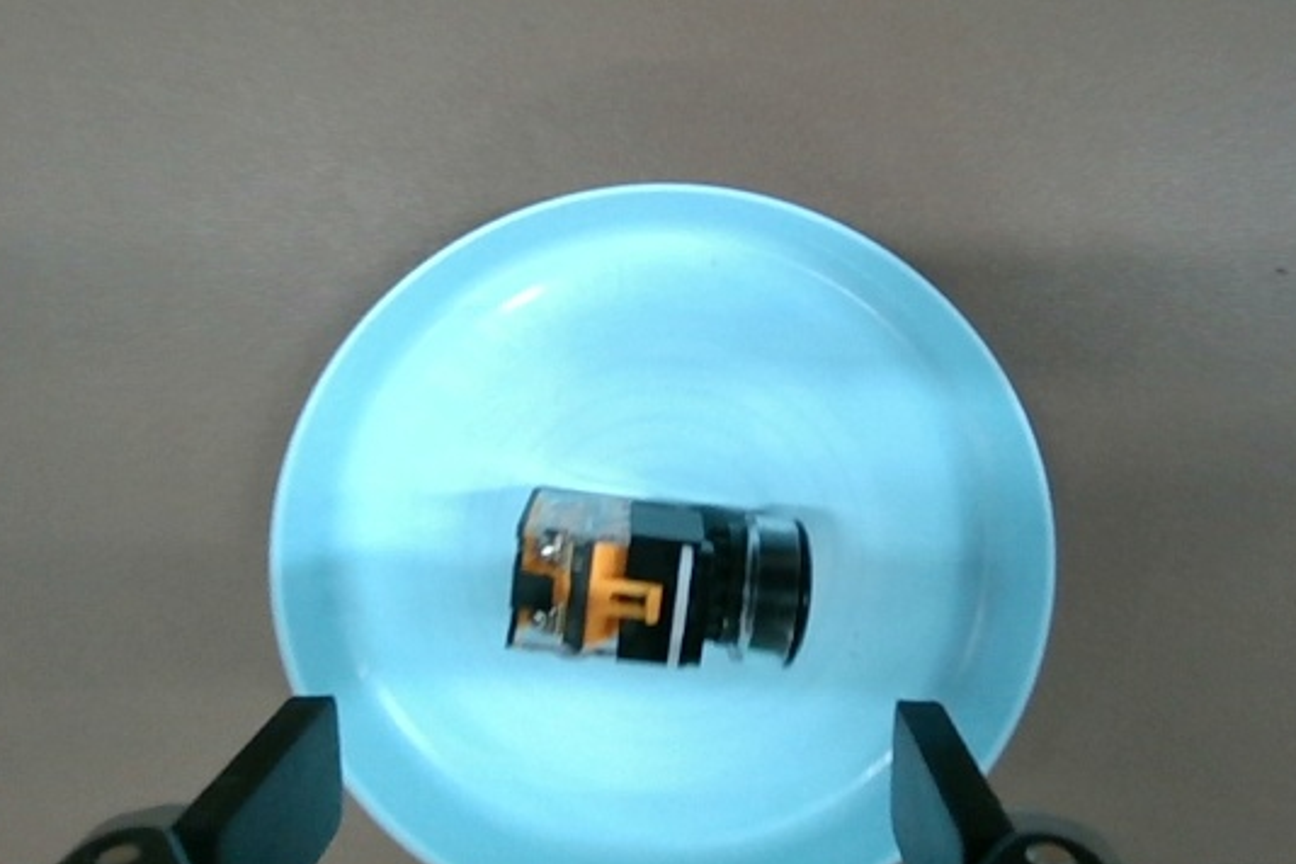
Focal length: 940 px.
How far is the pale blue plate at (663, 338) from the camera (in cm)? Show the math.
Real size ≈ 18.6 cm
Opposite edges: (394, 836), (924, 281)
Size in the image = √((924 - 394)² + (836 - 281)²) = 767 px
Depth = focal length · real size / size in the image = 940 · 18.6 / 767 = 22.8 cm
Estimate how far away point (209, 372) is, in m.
0.23
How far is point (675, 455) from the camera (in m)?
0.23
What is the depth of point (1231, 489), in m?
0.24
